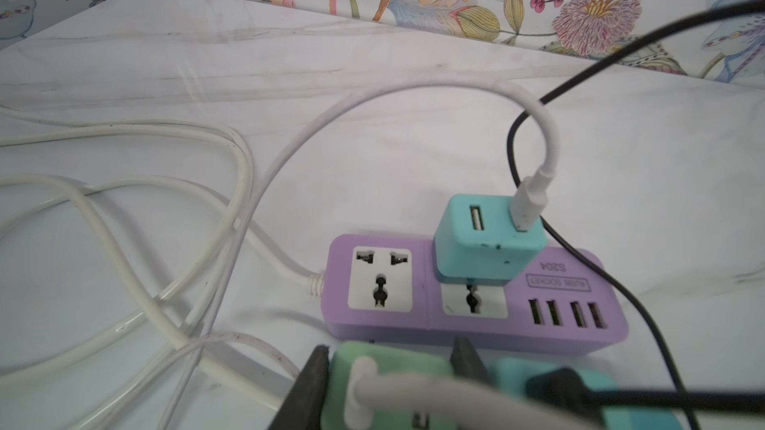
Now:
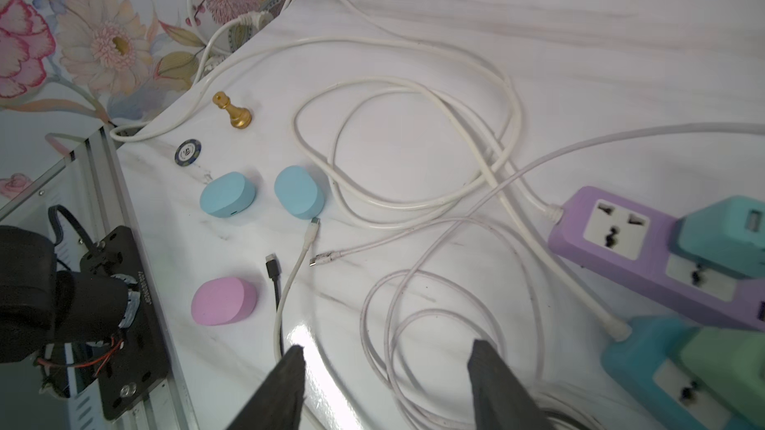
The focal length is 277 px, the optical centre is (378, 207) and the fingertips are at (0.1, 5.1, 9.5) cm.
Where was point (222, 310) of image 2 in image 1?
out of view
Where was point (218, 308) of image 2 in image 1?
out of view
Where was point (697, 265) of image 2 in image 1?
[467, 287]
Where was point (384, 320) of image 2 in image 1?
out of view
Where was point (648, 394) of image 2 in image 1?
out of view
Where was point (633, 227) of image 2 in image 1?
[399, 267]
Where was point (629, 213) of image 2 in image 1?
[390, 252]
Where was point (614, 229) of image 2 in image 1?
[380, 278]
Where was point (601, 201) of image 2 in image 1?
[358, 249]
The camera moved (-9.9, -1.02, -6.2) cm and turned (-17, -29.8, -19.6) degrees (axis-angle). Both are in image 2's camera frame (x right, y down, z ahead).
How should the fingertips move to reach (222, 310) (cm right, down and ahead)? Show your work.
In image 1: out of view, so can't triangulate
Depth by eye ≈ 26.1 cm
Right of the camera ≈ -14.7 cm
Down from the camera ≈ 9.1 cm
Offset = (right, down, depth) − fingertips = (-14.7, 9.1, 26.1) − (0.1, 5.1, 9.5) = (-14.8, 4.0, 16.6) cm
Between the fingers? no
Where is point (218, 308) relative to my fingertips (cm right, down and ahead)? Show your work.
In image 1: out of view, so can't triangulate
Depth by eye ≈ 26.2 cm
Right of the camera ≈ -15.1 cm
Down from the camera ≈ 8.9 cm
Offset = (right, down, depth) − fingertips = (-15.1, 8.9, 26.2) − (0.1, 5.1, 9.5) = (-15.2, 3.8, 16.7) cm
Between the fingers? no
